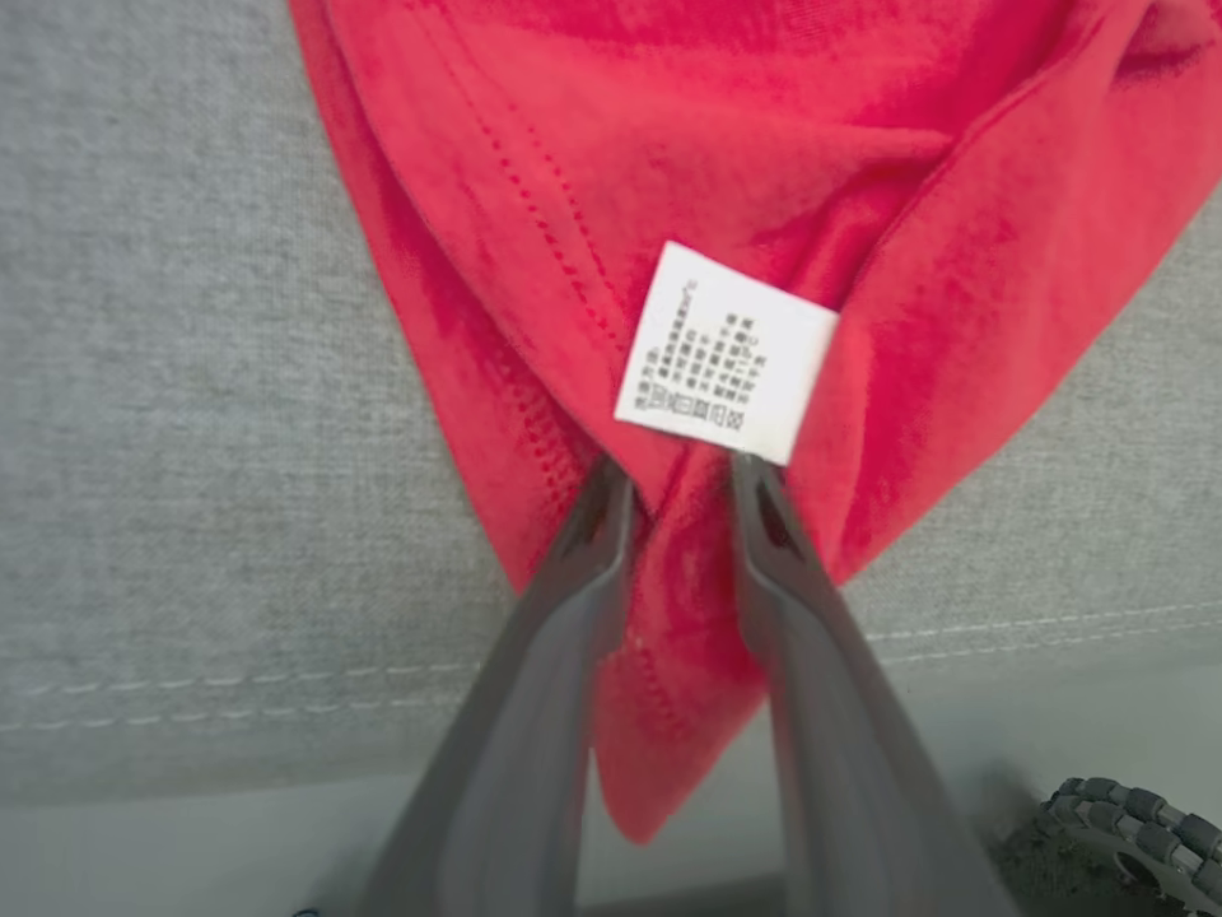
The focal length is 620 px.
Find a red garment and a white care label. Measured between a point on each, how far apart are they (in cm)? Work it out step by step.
Red garment: pixel (943, 161), depth ≈ 10.1 cm
White care label: pixel (733, 339), depth ≈ 9.6 cm
Gap across the image ≈ 4.6 cm
Depth gap = 10.1 - 9.6 = 0.5 cm
Total distance = sqrt(gap across the image^2 + depth gap^2) = sqrt(4.6^2 + 0.5^2) = 4.6 cm
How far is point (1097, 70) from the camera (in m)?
0.102
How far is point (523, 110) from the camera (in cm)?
8.7
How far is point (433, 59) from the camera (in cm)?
8.2
